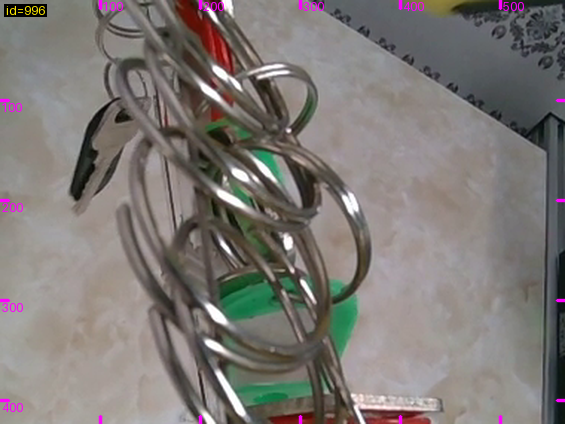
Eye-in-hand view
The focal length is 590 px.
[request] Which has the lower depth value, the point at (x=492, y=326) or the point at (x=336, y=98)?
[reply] The point at (x=492, y=326).
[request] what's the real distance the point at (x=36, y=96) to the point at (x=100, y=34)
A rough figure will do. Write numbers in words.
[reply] Seven centimetres.
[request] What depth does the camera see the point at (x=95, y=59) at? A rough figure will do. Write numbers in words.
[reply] Forty-two centimetres.
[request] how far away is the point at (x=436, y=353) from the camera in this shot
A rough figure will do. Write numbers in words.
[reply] Thirty-eight centimetres.
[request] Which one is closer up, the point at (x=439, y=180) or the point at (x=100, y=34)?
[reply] The point at (x=100, y=34).
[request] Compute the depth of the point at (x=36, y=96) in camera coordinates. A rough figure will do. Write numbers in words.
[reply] Thirty-seven centimetres.
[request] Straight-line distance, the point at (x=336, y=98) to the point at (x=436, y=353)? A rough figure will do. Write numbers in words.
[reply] Twenty-four centimetres.
